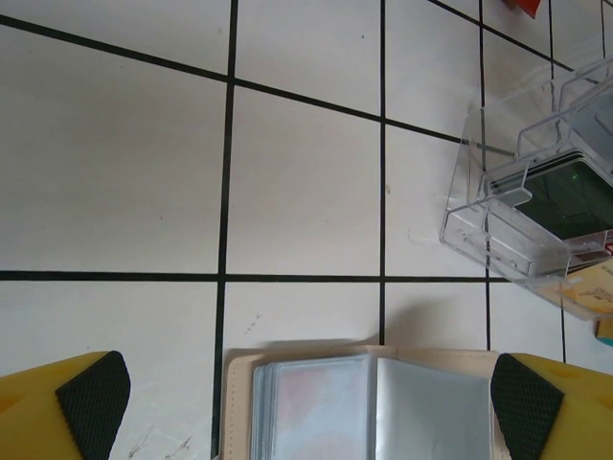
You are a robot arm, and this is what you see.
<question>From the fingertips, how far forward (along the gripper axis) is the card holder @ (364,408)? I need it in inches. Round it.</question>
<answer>3 inches.</answer>
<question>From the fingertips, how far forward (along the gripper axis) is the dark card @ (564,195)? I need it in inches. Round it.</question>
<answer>6 inches.</answer>
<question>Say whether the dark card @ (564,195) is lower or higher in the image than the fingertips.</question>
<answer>In the image, the dark card @ (564,195) appears higher than the fingertips.</answer>
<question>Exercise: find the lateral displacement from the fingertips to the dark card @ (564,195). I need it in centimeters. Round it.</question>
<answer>Right: 16 centimeters.</answer>
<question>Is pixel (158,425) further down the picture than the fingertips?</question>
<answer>Yes.</answer>
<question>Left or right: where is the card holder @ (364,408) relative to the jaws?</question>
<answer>Right.</answer>
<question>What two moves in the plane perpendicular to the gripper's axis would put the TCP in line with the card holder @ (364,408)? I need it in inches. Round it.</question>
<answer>Right: 1 inch / down: 4 inches.</answer>
